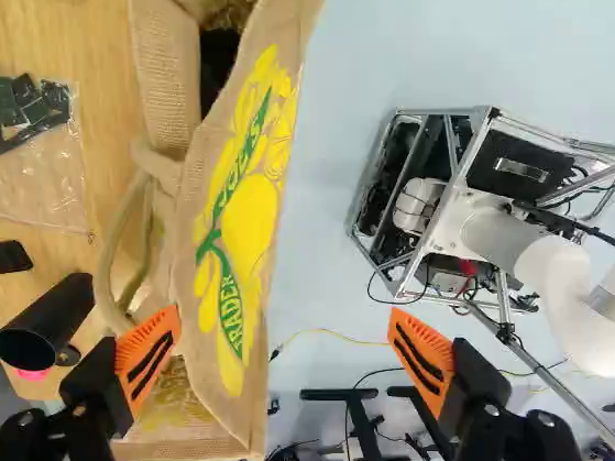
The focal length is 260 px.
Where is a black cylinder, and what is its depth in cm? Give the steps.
Pixel: (29, 342)
Edge pixels: (34, 303), (67, 344)
Apparent span = sqrt((67 - 34)^2 + (344 - 303)^2) = 53 px
Actual span: about 8.2 cm
Depth = focal length * actual span / apparent span = 260 * 8.2 / 53 = 40.2 cm
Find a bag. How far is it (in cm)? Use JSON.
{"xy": [242, 191], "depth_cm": 31.6}
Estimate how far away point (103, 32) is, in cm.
34.8
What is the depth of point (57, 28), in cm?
33.9
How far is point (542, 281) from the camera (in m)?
0.51
